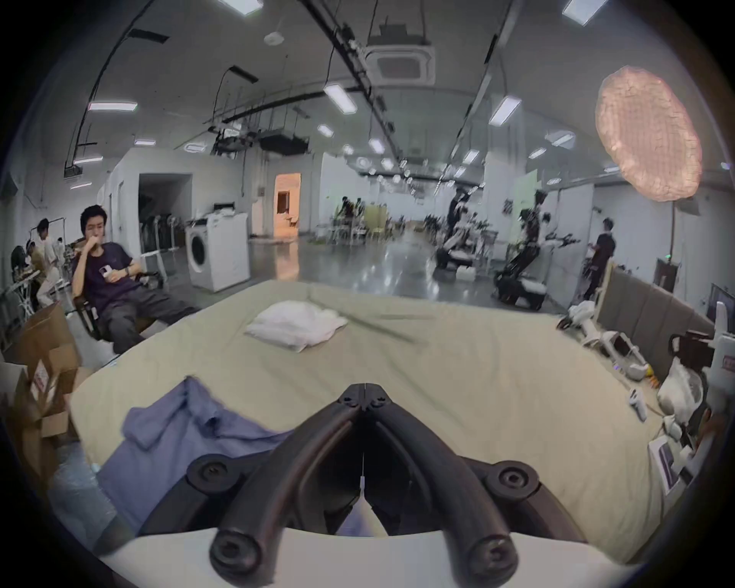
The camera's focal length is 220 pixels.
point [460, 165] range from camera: 225.7 inches.
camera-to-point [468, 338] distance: 26.0 inches.
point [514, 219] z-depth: 138.4 inches.
